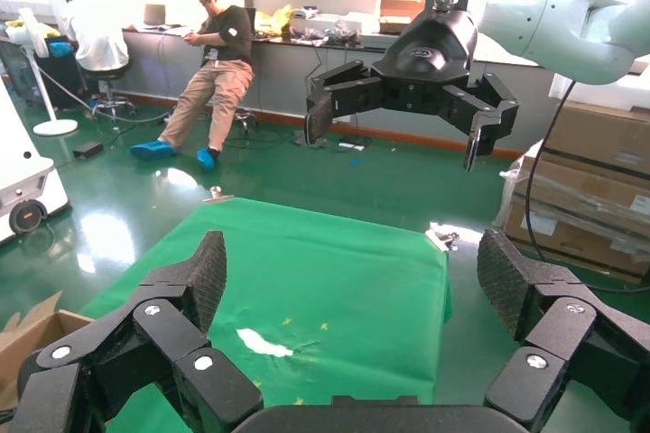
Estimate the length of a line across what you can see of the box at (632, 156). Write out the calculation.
Actual size ≈ 29.5 cm
Opposite edges: (625, 182), (645, 113)
Size in pixels = √((645 − 625)² + (182 − 113)²) = 72 px
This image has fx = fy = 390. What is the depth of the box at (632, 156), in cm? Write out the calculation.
Depth = focal length × actual size / size in pixels = 390 × 29.5 / 72 = 159.8 cm
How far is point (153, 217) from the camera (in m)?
2.271
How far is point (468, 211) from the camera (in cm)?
245.7
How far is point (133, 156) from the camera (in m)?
2.938
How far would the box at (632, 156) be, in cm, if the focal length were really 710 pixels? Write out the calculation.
Depth = focal length × actual size / size in pixels = 710 × 29.5 / 72 = 290.9 cm
